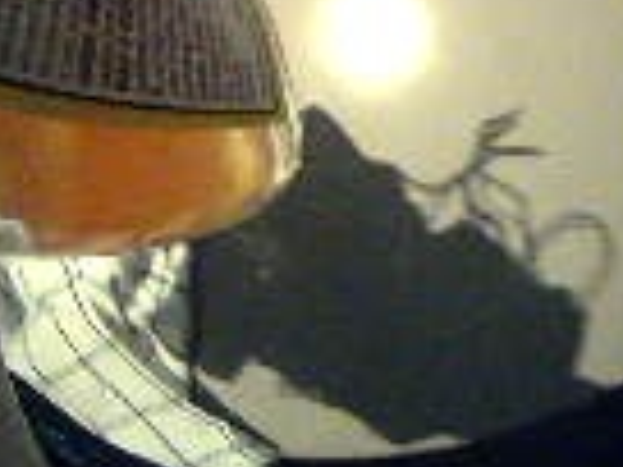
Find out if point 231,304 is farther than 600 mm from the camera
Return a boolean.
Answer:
false
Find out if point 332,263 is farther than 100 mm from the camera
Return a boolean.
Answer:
true
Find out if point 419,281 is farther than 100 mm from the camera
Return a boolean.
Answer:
true
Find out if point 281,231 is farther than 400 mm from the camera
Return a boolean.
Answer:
false
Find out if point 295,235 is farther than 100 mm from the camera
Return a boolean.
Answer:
true
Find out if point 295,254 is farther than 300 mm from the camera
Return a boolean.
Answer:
false
